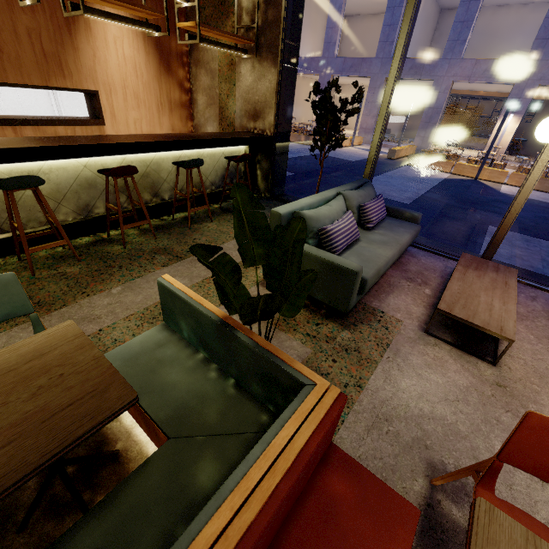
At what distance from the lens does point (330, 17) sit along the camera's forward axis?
18516mm

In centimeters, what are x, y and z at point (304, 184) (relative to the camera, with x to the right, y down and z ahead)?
(96, -283, 868)

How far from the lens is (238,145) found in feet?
17.1

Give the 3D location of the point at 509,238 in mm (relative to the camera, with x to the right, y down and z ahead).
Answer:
(5415, -838, 6312)

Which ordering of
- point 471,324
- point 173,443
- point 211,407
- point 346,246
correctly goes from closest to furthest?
point 173,443 < point 211,407 < point 471,324 < point 346,246

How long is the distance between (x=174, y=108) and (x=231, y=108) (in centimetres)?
136

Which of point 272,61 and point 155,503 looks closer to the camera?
point 155,503

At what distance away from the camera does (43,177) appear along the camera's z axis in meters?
3.23

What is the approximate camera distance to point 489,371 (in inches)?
93.0

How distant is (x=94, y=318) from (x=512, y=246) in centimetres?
760

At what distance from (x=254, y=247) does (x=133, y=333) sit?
1.53 metres

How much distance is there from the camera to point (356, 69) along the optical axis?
1873cm

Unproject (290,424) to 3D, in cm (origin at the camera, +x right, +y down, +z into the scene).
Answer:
(6, 56, 102)

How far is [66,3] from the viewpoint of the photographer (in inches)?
162

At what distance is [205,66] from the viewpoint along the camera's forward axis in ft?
18.5

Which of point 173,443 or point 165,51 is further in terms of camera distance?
point 165,51

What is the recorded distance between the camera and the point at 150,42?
5.16 metres

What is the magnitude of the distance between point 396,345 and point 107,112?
6.12 metres

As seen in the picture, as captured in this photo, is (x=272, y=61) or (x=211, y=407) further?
(x=272, y=61)

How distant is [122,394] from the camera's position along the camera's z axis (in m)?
1.09

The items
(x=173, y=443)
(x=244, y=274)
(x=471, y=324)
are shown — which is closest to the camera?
(x=173, y=443)

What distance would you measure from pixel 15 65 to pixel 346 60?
20858 millimetres

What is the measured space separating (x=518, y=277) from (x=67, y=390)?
4939mm
